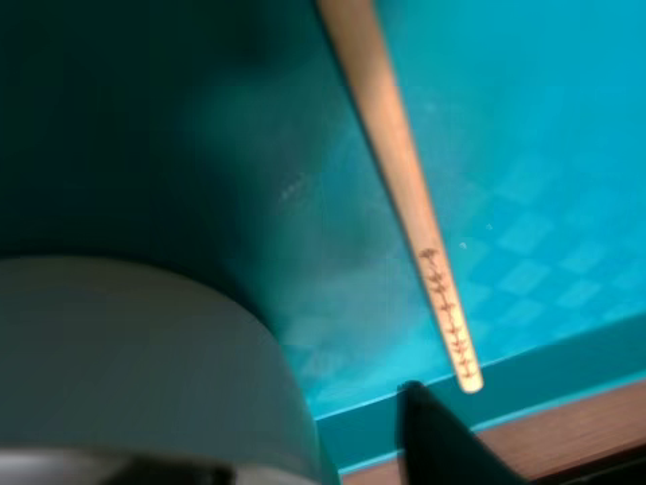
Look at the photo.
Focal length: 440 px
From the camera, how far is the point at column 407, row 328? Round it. 0.13 m
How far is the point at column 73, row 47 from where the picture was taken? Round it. 0.07 m
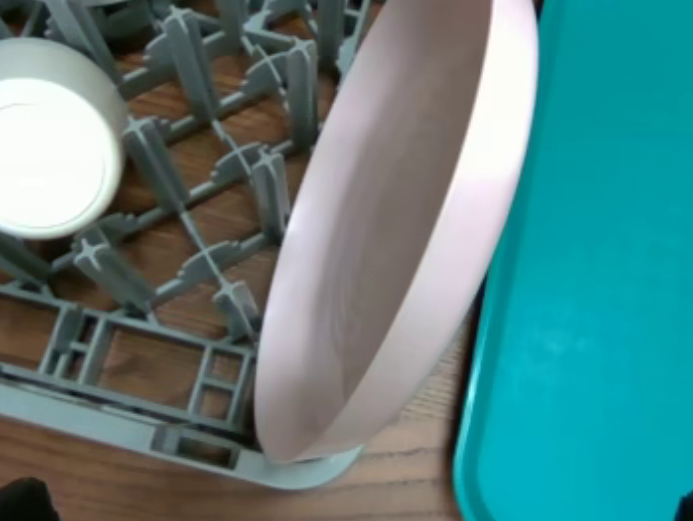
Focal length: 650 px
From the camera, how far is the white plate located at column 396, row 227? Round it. 0.24 m
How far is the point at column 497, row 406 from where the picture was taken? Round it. 0.32 m
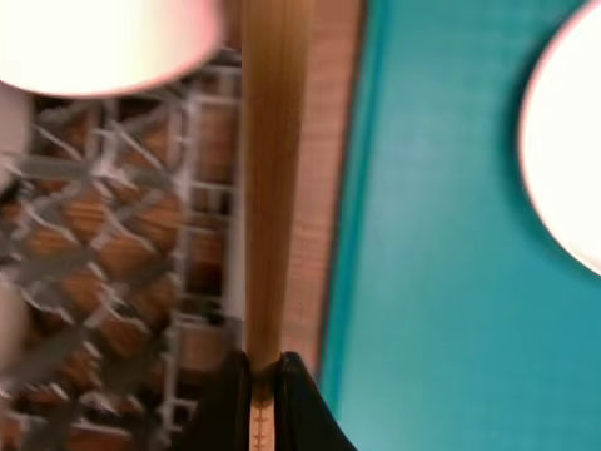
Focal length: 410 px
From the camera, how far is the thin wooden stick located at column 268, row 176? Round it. 0.06 m
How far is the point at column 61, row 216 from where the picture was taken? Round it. 0.25 m
